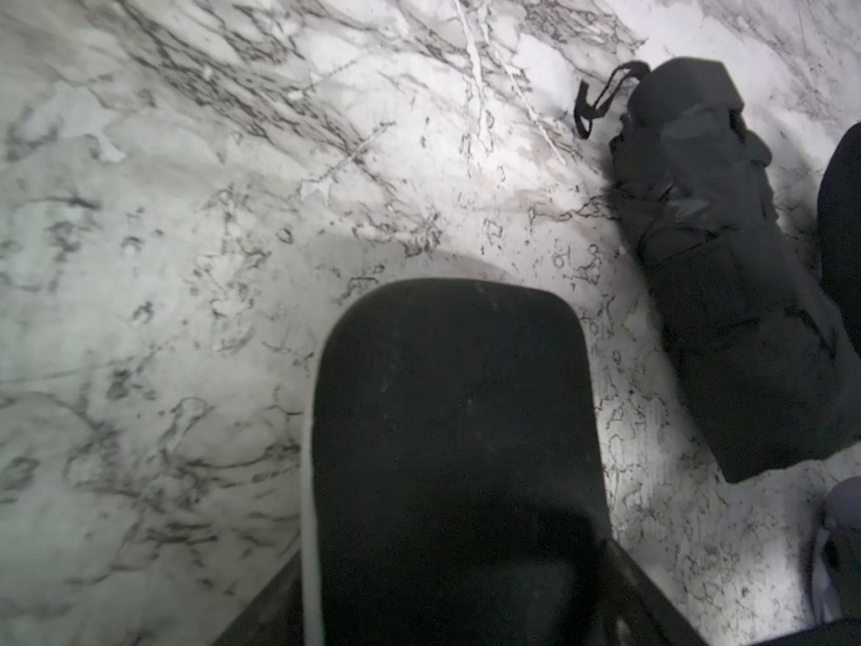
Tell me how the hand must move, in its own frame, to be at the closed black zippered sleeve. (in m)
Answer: right 0.103; up 0.046; forward 0.074
